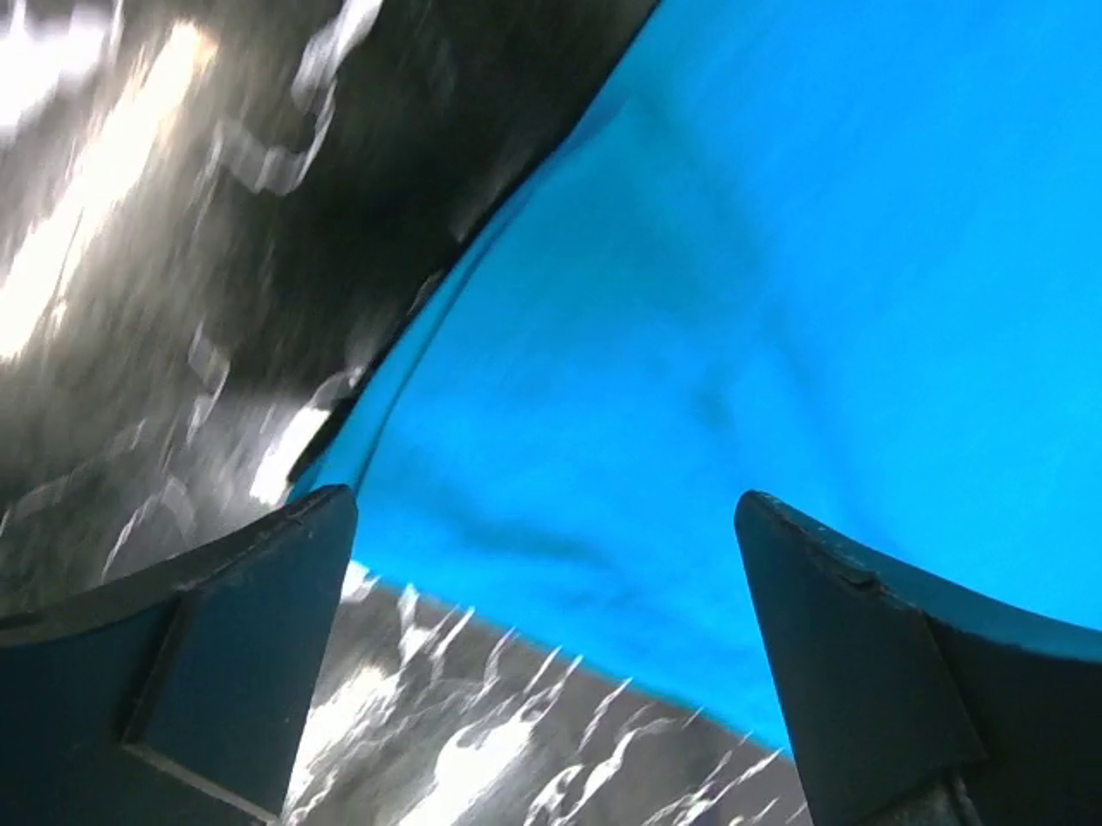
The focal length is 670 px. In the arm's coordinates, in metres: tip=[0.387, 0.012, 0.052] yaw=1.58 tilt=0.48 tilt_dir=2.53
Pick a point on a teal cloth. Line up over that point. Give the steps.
Teal cloth: at (798, 274)
Spot straight below the gripper: (506, 428)
Gap right in the image ≈ 0.081 m
Gap up in the image ≈ 0.037 m
Image right, in the arm's axes = (cos(yaw), sin(yaw)) = (cos(1.58), sin(1.58)) = (-0.009, 1.000)
Image up, in the arm's axes = (-sin(yaw), cos(yaw)) = (-1.000, -0.009)
Move = gap right × image right + gap up × image up = 0.081 × (-0.009, 1.000) + 0.037 × (-1.000, -0.009) = (-0.038, 0.081) m
Goal = tip + move = (0.387, 0.012) + (-0.038, 0.081) = (0.349, 0.093) m
Length of the move = √((-0.038)² + 0.081²) = 0.089 m
Lined up before moving (within 0.02 m)? 0.089 ≥ 0.02, so no
